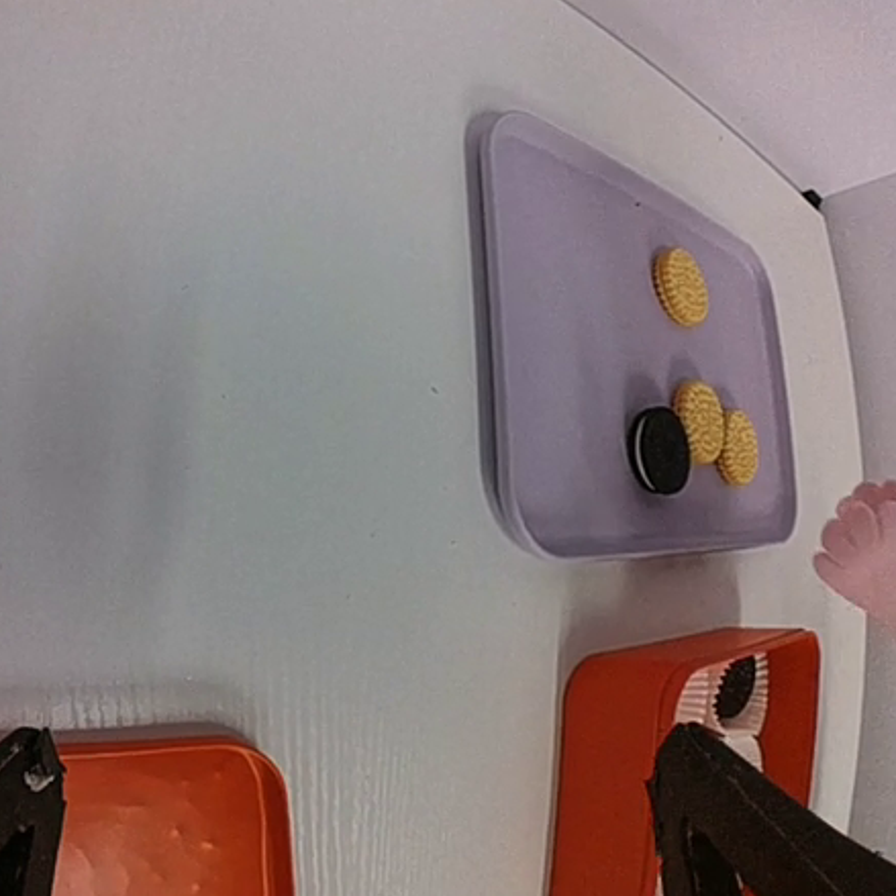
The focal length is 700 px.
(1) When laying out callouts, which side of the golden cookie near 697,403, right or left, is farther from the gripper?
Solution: Right.
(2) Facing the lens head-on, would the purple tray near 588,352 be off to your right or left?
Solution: Left.
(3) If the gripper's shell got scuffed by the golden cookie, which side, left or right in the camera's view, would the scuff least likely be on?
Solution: Left.
